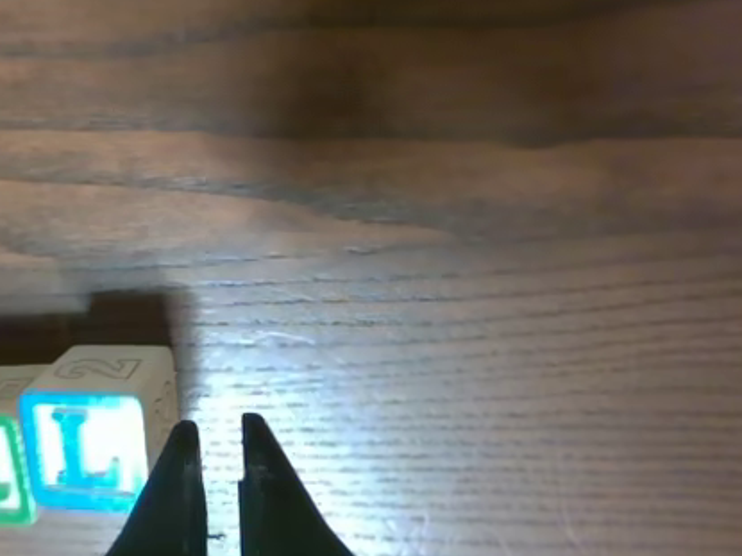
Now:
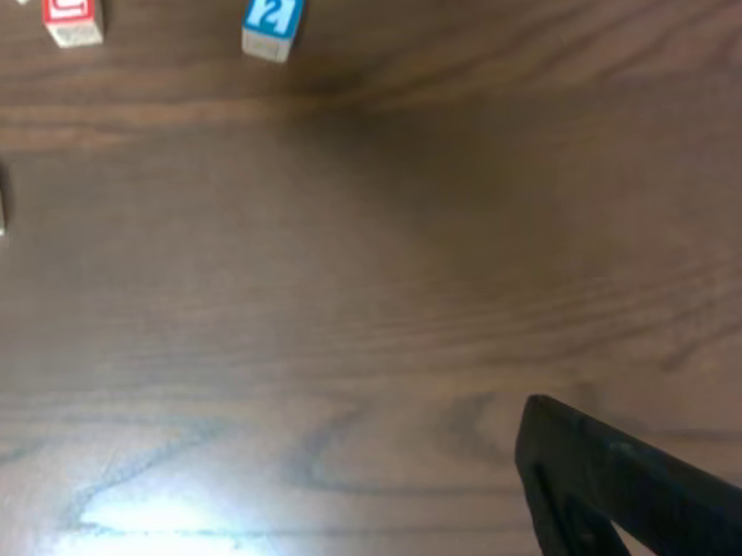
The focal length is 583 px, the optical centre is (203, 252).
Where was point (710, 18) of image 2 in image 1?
out of view
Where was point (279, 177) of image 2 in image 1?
out of view
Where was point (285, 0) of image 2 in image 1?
out of view
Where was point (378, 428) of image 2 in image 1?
out of view
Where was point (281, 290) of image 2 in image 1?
out of view
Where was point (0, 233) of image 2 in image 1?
hidden
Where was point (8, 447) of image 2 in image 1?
out of view
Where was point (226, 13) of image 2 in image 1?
out of view
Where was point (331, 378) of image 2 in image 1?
out of view
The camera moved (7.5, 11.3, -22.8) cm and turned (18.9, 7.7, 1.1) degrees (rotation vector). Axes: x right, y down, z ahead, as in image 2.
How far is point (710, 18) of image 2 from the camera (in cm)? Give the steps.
In image 1: out of view, so can't triangulate
Estimated depth ≈ 35.9 cm
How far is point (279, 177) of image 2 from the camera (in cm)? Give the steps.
In image 1: out of view, so can't triangulate
Estimated depth ≈ 36.0 cm
